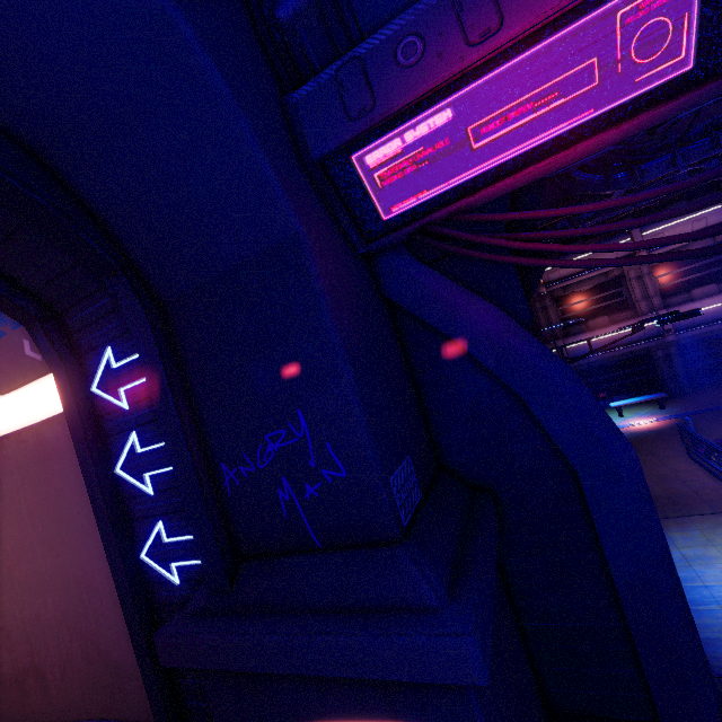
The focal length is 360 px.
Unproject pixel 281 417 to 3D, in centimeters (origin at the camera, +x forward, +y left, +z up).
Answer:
(466, 103, -74)

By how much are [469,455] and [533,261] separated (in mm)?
3287

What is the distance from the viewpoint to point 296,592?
446 centimetres

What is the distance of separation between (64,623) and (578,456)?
1068cm

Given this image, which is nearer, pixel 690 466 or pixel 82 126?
pixel 82 126

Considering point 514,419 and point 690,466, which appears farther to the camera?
point 690,466

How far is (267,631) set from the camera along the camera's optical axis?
4230 millimetres

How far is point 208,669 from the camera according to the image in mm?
4617

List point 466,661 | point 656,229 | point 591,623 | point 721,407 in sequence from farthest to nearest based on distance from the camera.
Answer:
point 656,229
point 721,407
point 591,623
point 466,661

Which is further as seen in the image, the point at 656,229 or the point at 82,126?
the point at 656,229

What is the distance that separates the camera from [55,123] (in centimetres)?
405

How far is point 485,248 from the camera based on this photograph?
24.0ft

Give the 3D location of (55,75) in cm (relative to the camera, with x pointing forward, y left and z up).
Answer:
(368, 311, 292)

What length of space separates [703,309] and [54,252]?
84.8 feet

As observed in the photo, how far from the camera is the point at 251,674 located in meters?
4.70

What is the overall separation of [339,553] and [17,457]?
25.8 ft

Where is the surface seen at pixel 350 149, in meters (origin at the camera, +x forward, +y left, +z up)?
(4.75, 0.14, 2.79)

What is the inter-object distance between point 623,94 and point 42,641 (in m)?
14.1

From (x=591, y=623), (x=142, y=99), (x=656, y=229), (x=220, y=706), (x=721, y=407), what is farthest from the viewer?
(x=656, y=229)

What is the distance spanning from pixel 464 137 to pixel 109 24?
386 cm

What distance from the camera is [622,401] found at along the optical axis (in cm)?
1944

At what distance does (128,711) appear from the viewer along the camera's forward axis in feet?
23.9

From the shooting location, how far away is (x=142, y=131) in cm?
402
